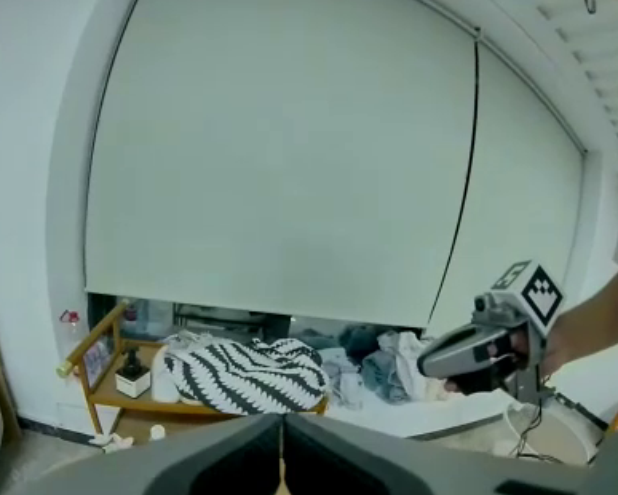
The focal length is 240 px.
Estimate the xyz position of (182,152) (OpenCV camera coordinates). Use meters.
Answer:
(-0.473, -0.386, 0.858)

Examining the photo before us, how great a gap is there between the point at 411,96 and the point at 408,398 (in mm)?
1504

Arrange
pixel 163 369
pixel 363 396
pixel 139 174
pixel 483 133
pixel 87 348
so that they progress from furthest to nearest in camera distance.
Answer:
pixel 483 133, pixel 363 396, pixel 139 174, pixel 163 369, pixel 87 348

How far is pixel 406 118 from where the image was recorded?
3.612ft

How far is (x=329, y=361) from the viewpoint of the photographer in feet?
3.902

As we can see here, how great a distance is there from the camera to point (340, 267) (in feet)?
3.600

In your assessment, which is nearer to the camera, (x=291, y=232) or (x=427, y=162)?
(x=291, y=232)

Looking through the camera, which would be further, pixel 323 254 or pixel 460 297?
pixel 460 297

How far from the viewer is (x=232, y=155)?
2.994 ft

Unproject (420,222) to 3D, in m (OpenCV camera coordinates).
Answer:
(0.559, -0.136, 1.191)

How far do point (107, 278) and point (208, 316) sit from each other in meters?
0.800

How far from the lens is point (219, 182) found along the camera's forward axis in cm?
91.0

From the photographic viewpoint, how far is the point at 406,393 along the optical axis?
105.1 cm

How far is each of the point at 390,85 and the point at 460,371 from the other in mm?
1244

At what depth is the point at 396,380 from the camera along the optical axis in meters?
1.111

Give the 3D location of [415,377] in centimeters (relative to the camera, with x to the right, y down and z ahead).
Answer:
(57.3, 64.8, 108.7)

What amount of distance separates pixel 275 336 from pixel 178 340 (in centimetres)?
53.4

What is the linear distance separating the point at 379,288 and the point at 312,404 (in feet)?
2.393

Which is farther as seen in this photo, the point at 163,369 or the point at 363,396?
the point at 363,396

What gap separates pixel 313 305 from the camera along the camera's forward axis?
1085mm

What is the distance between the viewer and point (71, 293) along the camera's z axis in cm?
69.3

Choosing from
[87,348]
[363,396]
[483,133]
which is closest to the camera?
[87,348]

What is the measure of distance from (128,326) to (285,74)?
1.577 metres
